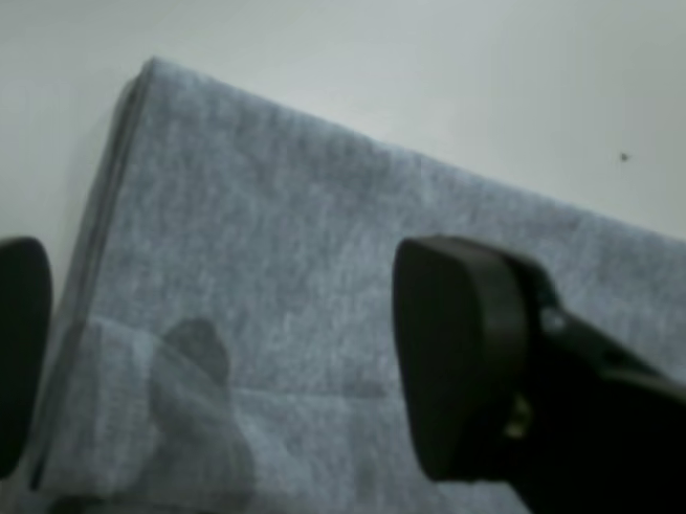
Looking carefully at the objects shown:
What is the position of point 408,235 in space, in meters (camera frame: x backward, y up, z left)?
(-0.218, 0.008, -0.023)

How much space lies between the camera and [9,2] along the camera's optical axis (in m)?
0.178

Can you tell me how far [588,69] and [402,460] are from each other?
0.172m

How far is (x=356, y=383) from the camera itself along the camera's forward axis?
204mm

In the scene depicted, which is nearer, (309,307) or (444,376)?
(444,376)

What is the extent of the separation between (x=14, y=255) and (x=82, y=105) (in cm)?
11.7

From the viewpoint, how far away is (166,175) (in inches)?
7.37

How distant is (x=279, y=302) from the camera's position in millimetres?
198

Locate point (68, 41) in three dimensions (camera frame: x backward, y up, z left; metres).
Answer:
(-0.183, 0.074, 0.093)

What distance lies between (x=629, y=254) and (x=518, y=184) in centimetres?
5.5

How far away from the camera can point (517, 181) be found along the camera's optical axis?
0.237 meters

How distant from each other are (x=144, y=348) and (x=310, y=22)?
132mm

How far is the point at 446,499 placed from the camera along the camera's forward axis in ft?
0.686

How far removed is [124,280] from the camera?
17.9cm

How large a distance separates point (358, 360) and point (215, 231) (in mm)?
68

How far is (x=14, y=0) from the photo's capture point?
17.8 centimetres

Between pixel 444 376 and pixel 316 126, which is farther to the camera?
pixel 316 126

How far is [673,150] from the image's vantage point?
26.4cm

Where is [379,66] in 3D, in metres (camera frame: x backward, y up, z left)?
(-0.222, 0.071, -0.012)

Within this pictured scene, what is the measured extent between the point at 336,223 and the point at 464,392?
134 mm
